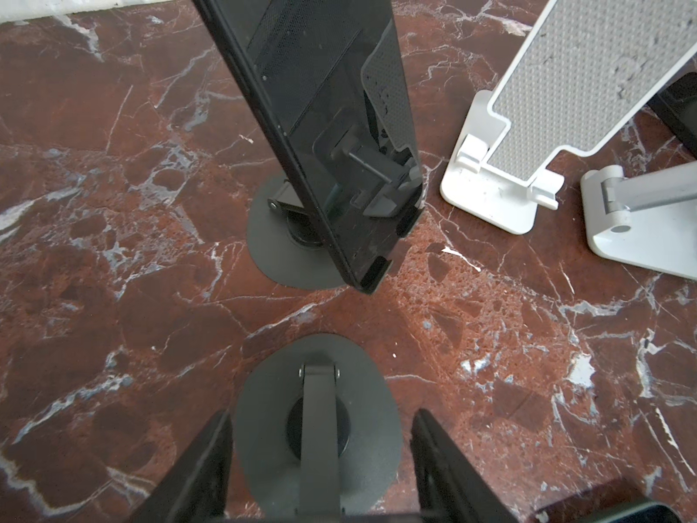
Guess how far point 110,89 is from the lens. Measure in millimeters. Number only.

203

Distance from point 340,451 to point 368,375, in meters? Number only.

0.037

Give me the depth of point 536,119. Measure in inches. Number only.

6.9

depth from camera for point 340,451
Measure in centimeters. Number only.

14.8

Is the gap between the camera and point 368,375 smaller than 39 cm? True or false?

True

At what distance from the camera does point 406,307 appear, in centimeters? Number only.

18.2

